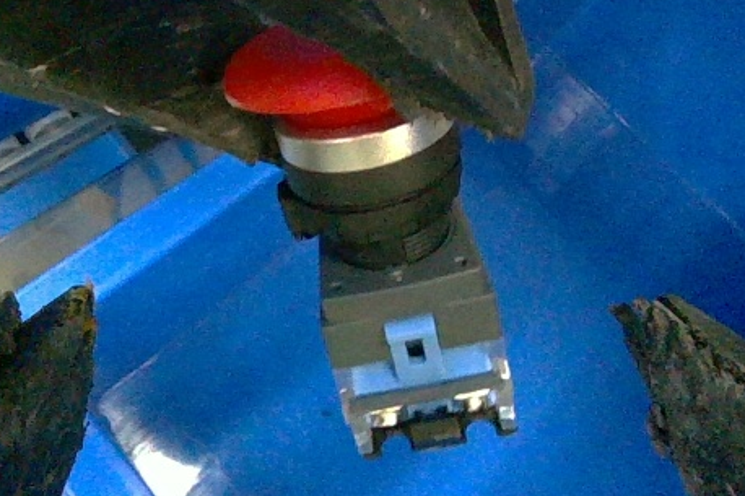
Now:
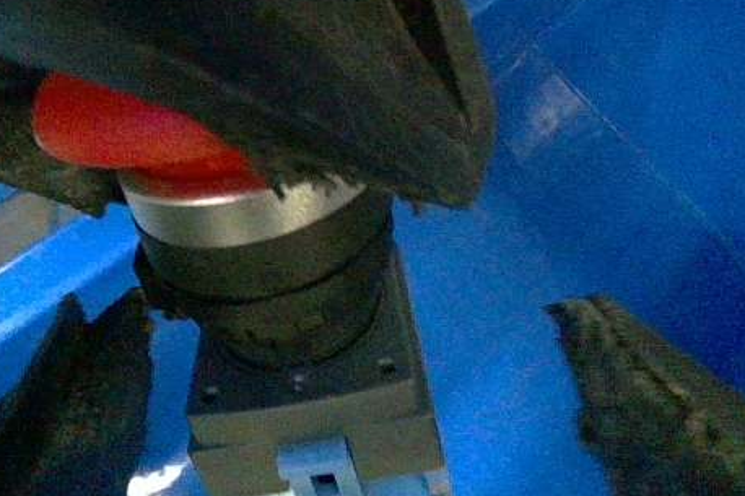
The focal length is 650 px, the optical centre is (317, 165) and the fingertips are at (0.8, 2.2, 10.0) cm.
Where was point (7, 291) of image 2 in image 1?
[111, 250]
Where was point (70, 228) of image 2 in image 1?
[158, 203]
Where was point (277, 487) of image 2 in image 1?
[381, 356]
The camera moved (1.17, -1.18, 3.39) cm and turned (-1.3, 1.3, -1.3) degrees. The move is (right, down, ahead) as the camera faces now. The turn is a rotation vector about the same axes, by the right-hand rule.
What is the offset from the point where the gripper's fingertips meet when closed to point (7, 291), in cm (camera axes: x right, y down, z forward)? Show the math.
Match in image 1: (111, 250)
Lens distortion: small
With the camera's turn undone = (111, 250) rotated by (1.3, -1.3, 1.3) degrees = (93, 231)
Shift in x = 93 - 7 = 86 px
Pixels from centre = 93 - 317 = -224 px
Depth = (focal length · move right - pixels from centre · move ahead) / shift = (650 · 1.17 - (-224) · 3.39) / 86 = (760.5 - (-759.36)) / 86 = 1519.86 / 86 = 17.7 cm
Right of the camera = (x - centre x) · depth / focal length = (7 - 317) · 17.7 / 650 = -8.4 cm
Down from the camera = (y - centre y) · depth / focal length = (291 - 165) · 17.7 / 650 = 3.4 cm
Offset = (right, down, depth) - fingertips = (-8.4, 3.4, 17.7) - (0.8, 2.2, 10.0) = (-9.2, 1.2, 7.7) cm
Between the fingers? no
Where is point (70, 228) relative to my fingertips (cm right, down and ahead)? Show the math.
Match in image 1: (158, 203)
Lens distortion: small
With the camera's turn undone = (158, 203) rotated by (1.3, -1.3, 1.3) degrees = (142, 185)
Shift in x = 142 - 70 = 72 px
Pixels from centre = 142 - 317 = -175 px
Depth = (focal length · move right - pixels from centre · move ahead) / shift = (650 · 1.17 - (-175) · 3.39) / 72 = (760.5 - (-593.25)) / 72 = 1353.75 / 72 = 18.8 cm
Right of the camera = (x - centre x) · depth / focal length = (70 - 317) · 18.8 / 650 = -7.1 cm
Down from the camera = (y - centre y) · depth / focal length = (228 - 165) · 18.8 / 650 = 1.8 cm
Offset = (right, down, depth) - fingertips = (-7.1, 1.8, 18.8) - (0.8, 2.2, 10.0) = (-7.9, -0.4, 8.8) cm
Between the fingers? no
